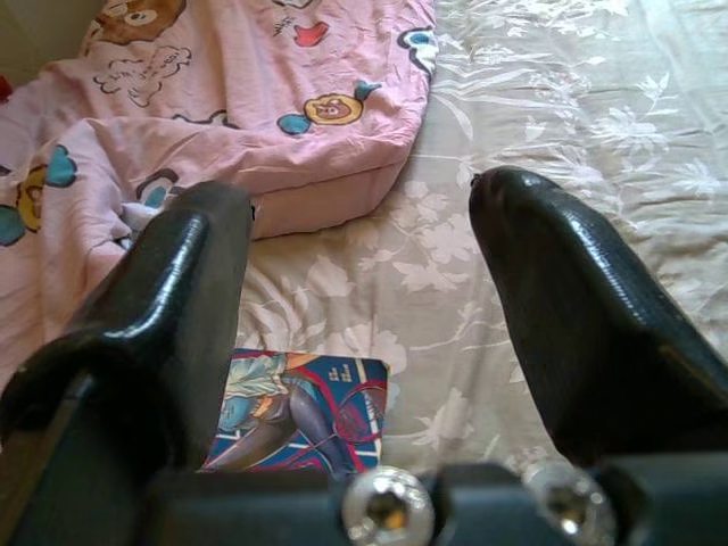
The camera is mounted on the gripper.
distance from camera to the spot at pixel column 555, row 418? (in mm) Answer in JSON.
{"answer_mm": 74}

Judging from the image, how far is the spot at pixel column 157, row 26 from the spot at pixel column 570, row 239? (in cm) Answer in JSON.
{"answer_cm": 90.3}

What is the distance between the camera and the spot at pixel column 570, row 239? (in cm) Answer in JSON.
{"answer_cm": 6.5}

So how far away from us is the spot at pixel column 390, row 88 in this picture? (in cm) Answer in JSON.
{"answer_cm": 60.7}

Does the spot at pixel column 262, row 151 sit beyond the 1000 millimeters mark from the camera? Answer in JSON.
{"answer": false}

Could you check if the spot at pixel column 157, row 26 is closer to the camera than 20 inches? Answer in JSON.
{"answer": false}

